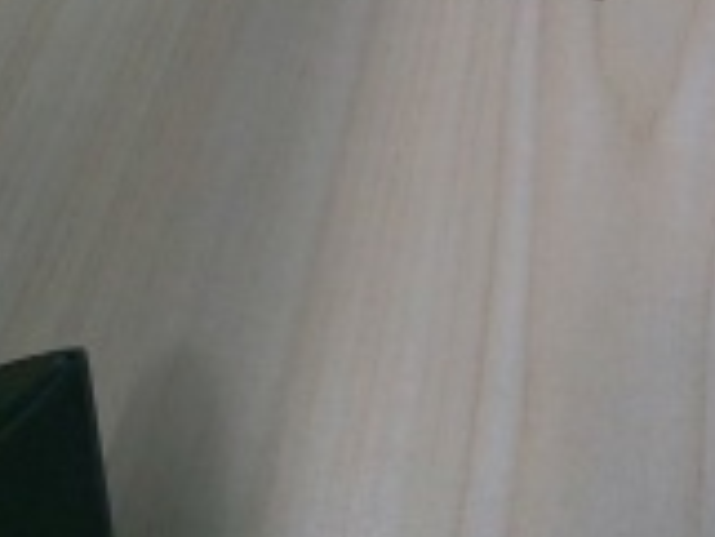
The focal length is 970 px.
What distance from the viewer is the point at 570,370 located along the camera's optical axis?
0.343 feet

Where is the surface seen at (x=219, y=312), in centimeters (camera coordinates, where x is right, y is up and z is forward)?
(-1.5, -0.5, 11.2)

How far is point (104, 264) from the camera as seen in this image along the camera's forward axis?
11.7cm

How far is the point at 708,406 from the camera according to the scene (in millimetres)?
101

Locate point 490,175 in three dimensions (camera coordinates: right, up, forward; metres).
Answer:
(0.017, 0.011, 0.119)

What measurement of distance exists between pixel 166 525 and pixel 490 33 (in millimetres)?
75

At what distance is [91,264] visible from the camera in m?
0.117

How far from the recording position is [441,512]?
0.098 meters

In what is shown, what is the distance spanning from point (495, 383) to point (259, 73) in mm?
53

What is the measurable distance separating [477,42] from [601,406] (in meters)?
0.054

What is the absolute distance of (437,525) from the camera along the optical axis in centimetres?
9.7

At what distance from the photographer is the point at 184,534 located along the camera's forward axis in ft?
0.327

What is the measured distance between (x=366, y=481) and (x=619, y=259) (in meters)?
0.039

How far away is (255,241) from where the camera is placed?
11.7 centimetres

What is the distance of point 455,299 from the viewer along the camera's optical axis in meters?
0.110

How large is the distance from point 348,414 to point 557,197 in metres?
0.037

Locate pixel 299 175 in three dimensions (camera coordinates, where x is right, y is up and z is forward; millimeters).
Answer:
(-7, 11, 121)

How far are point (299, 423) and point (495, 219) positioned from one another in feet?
0.111
